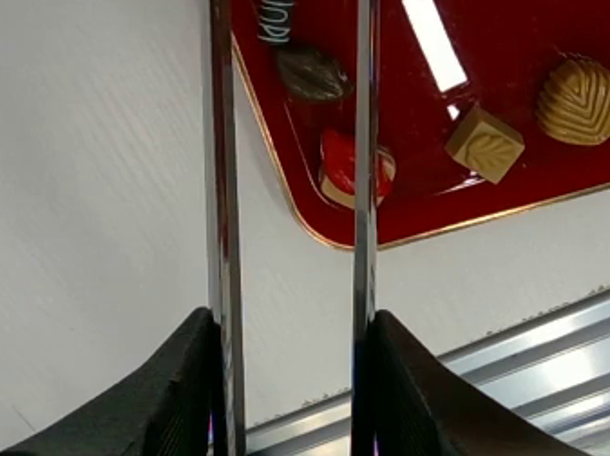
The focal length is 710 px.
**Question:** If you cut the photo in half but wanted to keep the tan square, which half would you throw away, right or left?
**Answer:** Left

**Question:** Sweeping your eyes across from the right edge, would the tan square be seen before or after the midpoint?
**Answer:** Before

